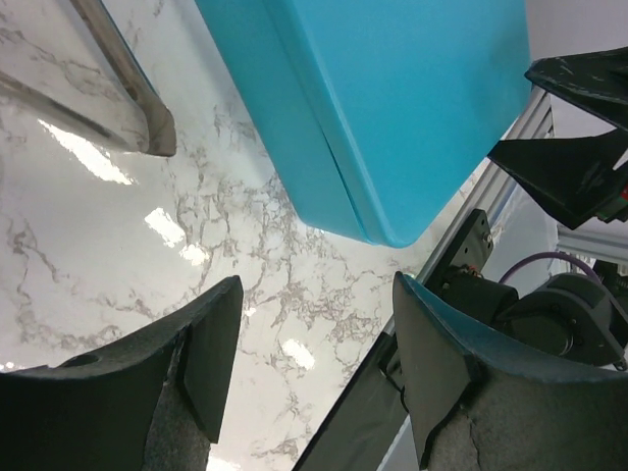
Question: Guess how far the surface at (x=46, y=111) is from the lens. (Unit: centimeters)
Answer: 15.2 centimeters

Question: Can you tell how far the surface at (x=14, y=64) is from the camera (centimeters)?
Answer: 14.3 centimeters

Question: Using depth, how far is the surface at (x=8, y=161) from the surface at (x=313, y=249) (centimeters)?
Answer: 16.9 centimeters

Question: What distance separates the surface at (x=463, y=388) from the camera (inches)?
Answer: 3.0 inches

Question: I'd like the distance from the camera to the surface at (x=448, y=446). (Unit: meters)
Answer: 0.087 meters

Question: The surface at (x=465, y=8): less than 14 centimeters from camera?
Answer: no

